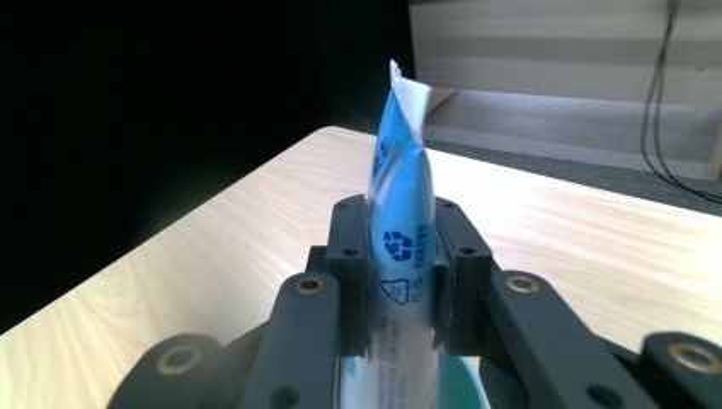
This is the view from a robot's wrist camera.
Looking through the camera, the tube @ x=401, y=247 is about 79 mm away.
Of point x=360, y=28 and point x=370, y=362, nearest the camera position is point x=370, y=362.
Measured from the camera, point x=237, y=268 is 367 mm away.
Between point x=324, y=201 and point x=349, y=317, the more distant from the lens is point x=324, y=201.
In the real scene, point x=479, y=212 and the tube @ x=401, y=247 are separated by 286 mm, point to point.
